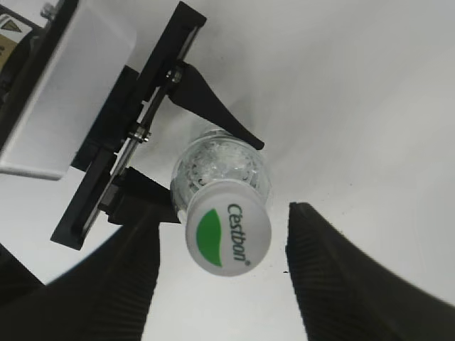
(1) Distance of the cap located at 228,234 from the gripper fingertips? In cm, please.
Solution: Distance from the claw tips to the cap located at 228,234 is estimated at 0.3 centimetres.
